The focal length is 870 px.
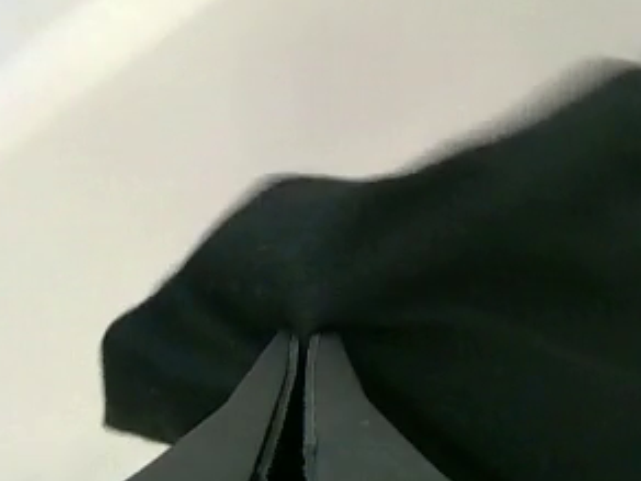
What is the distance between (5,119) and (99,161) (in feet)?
0.210

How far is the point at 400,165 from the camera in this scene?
543 millimetres

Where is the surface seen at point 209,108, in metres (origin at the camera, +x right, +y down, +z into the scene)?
(-0.069, -0.082, 0.542)

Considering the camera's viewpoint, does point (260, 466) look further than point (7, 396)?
No

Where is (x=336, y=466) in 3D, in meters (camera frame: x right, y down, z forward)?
(0.002, 0.023, 0.086)

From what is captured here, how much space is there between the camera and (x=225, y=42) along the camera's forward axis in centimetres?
51.9

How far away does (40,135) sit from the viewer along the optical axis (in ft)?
1.841

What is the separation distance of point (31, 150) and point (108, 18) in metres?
0.110

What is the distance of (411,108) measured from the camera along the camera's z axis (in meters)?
0.524

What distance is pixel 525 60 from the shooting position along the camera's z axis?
498 millimetres

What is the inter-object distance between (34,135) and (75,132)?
0.091ft

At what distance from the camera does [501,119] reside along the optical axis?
519 mm

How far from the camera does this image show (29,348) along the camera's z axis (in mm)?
660

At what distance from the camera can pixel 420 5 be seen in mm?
490

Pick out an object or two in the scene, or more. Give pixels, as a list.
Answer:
- black T-shirt [510,295]

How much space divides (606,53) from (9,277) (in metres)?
0.434
